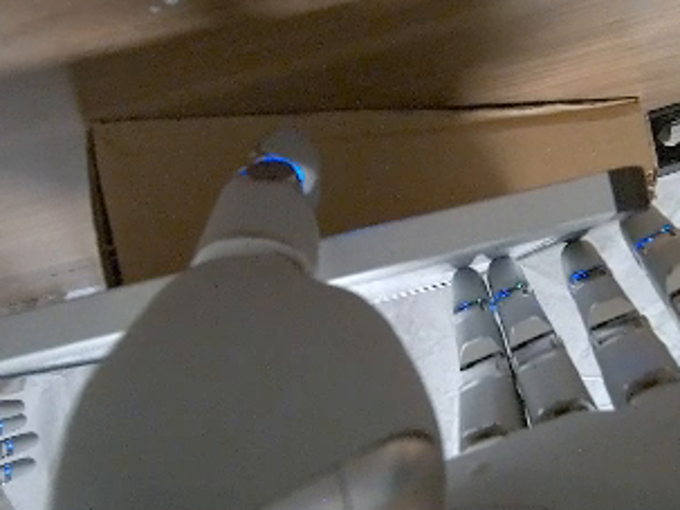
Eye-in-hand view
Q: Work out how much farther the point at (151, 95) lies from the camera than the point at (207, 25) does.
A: 0.037 m
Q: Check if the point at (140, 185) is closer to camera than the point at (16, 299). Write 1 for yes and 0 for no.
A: 1
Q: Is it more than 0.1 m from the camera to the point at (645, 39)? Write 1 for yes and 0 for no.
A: 1
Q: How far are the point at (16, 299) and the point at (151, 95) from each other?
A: 0.881 m
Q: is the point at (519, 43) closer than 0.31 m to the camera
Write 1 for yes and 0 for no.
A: 1
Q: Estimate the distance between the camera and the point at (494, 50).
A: 0.177 m
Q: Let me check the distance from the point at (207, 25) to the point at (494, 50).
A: 0.098 m
